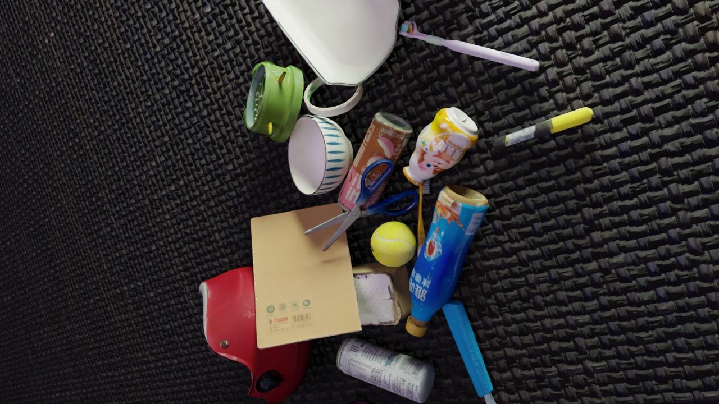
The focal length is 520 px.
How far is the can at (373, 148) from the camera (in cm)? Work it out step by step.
Opposite edges: (393, 114), (347, 211)
Physical size ≈ 15.3 cm
Size in pixels = √((393 - 347)² + (211 - 114)²) = 107 px
Depth = focal length × physical size / size in pixels = 520 × 15.3 / 107 = 74.4 cm
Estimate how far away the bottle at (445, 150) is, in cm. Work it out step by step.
Opposite edges: (467, 115), (409, 181)
Physical size ≈ 11.5 cm
Size in pixels = √((467 - 409)² + (181 - 115)²) = 88 px
Depth = focal length × physical size / size in pixels = 520 × 11.5 / 88 = 68.0 cm
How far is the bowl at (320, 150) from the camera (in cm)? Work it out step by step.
Opposite edges: (319, 116), (319, 194)
Physical size ≈ 11.6 cm
Size in pixels = 194 - 116 = 78 px
Depth = focal length × physical size / size in pixels = 520 × 11.6 / 78 = 77.3 cm
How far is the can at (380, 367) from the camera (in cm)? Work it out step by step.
Opposite edges: (338, 349), (432, 387)
Physical size ≈ 15.4 cm
Size in pixels = √((432 - 338)² + (387 - 349)²) = 101 px
Depth = focal length × physical size / size in pixels = 520 × 15.4 / 101 = 79.3 cm
